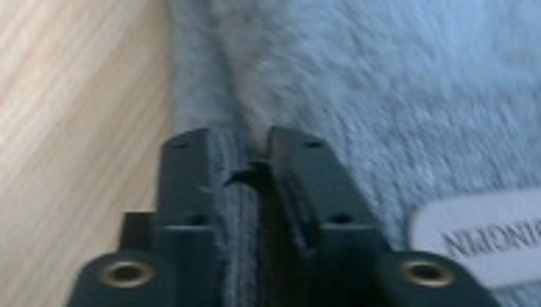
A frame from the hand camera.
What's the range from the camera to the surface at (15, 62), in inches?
5.8 inches
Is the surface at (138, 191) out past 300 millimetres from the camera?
no
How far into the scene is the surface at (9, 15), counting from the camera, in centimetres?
15.1 centimetres
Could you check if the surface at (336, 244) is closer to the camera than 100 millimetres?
yes
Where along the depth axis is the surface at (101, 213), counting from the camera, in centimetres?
14.4 centimetres
